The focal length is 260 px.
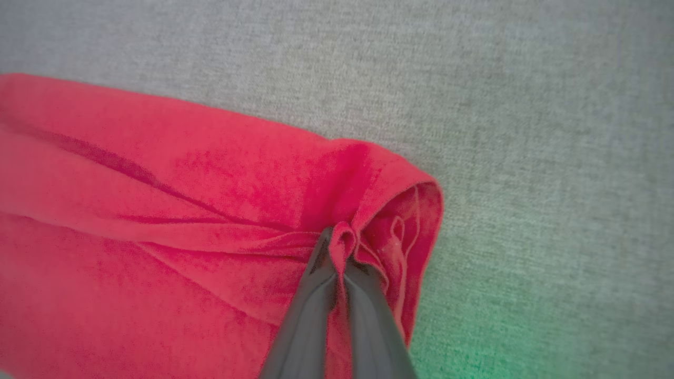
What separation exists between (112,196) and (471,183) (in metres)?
0.157

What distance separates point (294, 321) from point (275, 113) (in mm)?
87

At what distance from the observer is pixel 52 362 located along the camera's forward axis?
11.6cm

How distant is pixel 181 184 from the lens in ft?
0.380

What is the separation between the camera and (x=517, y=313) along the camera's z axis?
8.7 centimetres

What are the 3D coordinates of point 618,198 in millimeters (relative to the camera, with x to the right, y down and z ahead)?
(98, 3, 84)

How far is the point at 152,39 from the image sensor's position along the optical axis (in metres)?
0.136

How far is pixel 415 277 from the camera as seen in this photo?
9.0 centimetres

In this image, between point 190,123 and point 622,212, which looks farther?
point 190,123

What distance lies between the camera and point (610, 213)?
8.4 centimetres

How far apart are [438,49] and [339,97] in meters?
0.046

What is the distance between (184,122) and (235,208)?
0.048 m

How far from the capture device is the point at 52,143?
132mm

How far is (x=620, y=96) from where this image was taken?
87 millimetres

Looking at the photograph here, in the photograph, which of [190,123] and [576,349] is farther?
[190,123]

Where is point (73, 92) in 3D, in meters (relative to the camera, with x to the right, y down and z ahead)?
(-0.147, -0.056, 0.138)
